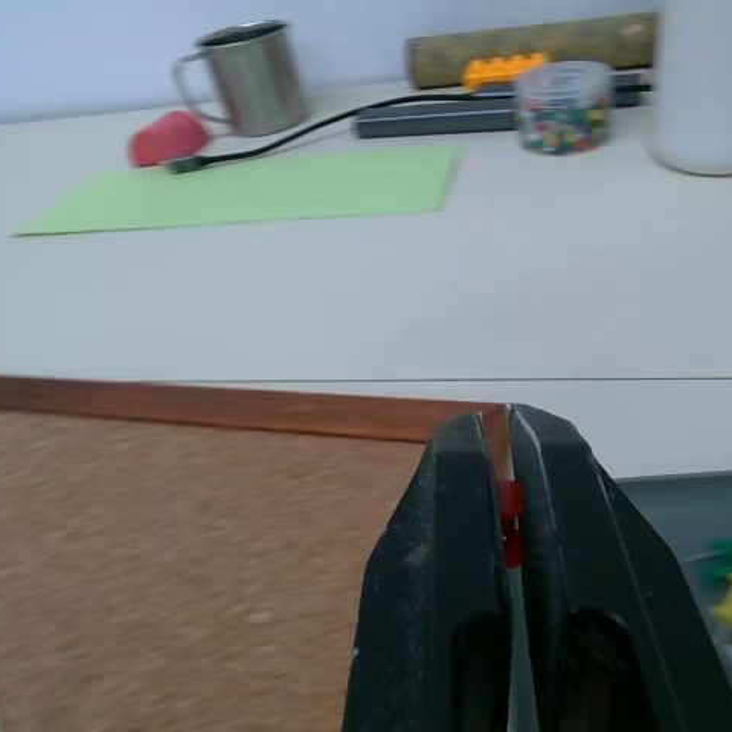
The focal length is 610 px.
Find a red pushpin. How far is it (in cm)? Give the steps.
Location: (176, 136)
Endpoints: (128, 147), (204, 128)
Apparent span = sqrt((204 - 128)^2 + (147 - 128)^2) = 78 px
Real span: about 6.1 cm
Depth = focal length * real span / apparent span = 610 * 6.1 / 78 = 47.7 cm
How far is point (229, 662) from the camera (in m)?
0.150
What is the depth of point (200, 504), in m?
0.189
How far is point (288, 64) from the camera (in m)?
0.495
